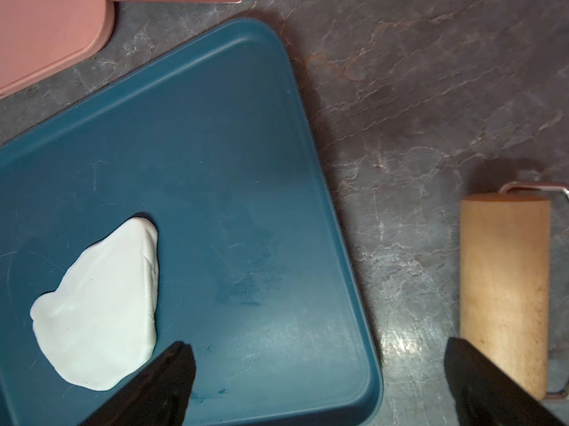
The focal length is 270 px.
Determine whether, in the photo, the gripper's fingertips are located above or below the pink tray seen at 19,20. below
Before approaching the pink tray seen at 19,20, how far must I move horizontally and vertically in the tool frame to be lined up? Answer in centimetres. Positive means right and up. -26.3, 11.5
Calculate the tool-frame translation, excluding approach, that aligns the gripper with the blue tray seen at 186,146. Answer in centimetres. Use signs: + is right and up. -9.9, 3.1
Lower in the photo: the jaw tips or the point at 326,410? the point at 326,410
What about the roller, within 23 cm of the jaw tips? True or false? true
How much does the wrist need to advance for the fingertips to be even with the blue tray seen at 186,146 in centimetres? 13.9
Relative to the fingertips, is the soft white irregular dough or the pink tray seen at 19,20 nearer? soft white irregular dough
